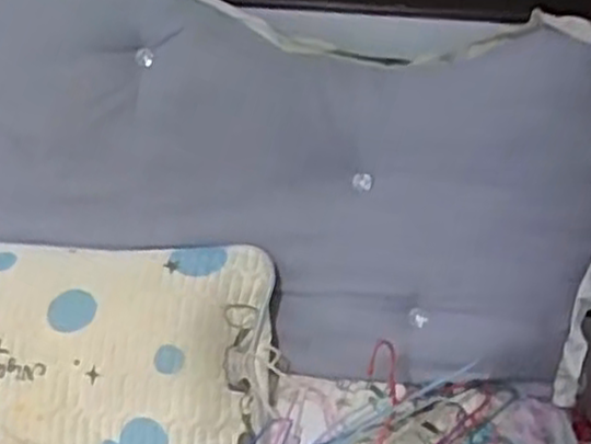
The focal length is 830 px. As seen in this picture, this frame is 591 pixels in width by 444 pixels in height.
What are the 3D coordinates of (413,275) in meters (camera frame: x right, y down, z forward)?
(0.171, 0.081, 1.282)

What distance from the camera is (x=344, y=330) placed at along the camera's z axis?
4.230ft

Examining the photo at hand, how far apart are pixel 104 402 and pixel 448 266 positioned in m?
0.54

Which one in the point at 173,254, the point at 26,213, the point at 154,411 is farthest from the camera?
the point at 26,213

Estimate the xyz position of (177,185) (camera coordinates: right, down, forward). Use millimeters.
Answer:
(-187, -58, 1312)

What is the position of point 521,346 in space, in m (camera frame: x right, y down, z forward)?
(0.322, 0.183, 1.269)

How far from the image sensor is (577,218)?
1.31 metres

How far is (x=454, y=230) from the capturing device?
1.28 meters

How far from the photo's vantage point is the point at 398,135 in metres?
1.28

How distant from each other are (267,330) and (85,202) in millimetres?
383

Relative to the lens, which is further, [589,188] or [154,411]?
[589,188]

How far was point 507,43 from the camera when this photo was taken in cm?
125.0

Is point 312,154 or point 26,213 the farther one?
point 26,213

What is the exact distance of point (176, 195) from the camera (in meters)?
1.32

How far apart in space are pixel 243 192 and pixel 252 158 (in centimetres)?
5.8

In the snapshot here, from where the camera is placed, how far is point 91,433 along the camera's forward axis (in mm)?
1162

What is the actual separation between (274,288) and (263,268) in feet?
0.12

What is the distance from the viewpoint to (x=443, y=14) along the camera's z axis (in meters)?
1.35

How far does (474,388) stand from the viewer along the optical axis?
124.8 centimetres

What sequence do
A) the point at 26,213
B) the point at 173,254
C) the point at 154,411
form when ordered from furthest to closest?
the point at 26,213 → the point at 173,254 → the point at 154,411

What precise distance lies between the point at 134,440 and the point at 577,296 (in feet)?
2.18

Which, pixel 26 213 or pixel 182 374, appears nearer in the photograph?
pixel 182 374

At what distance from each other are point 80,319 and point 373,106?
1.759ft
